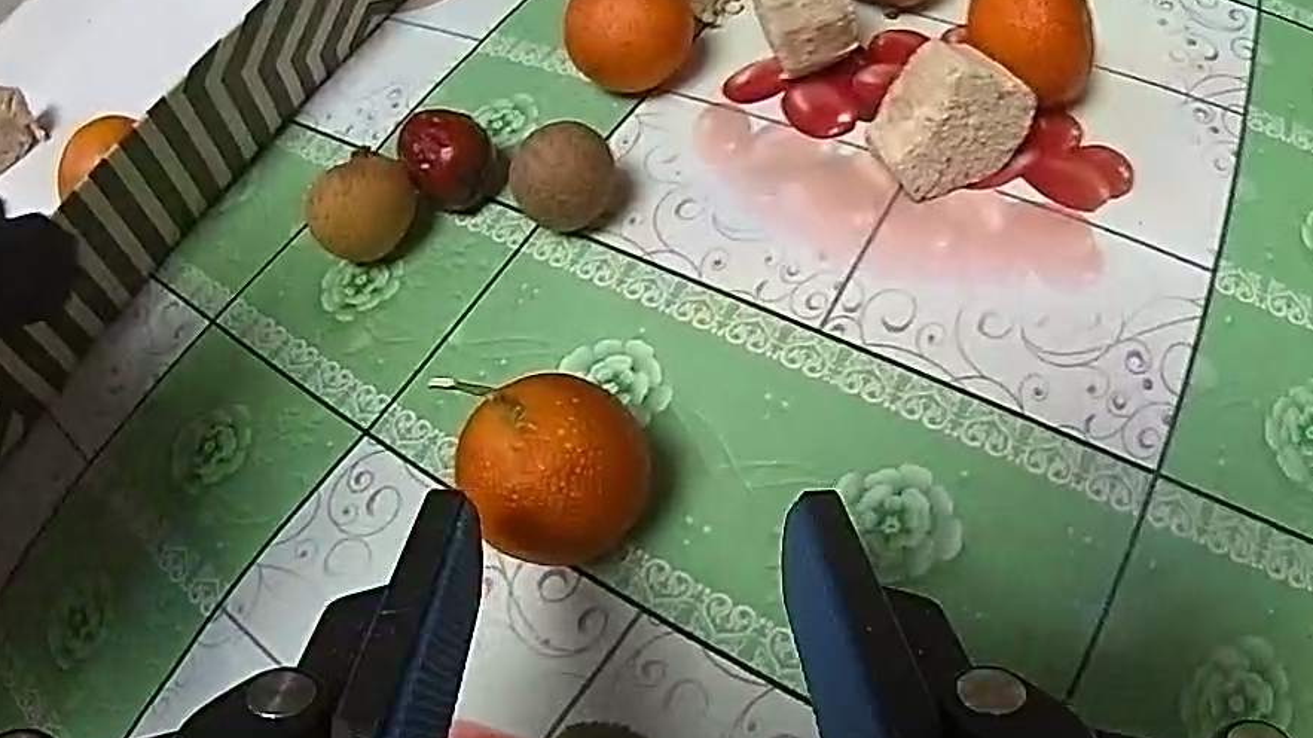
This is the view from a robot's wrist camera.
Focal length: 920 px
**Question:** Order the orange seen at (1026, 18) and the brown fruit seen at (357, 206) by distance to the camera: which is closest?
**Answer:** the orange

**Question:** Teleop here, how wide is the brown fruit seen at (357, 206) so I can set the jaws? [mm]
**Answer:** 25 mm

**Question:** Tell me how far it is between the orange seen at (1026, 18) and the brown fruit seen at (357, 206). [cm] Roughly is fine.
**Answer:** 15 cm

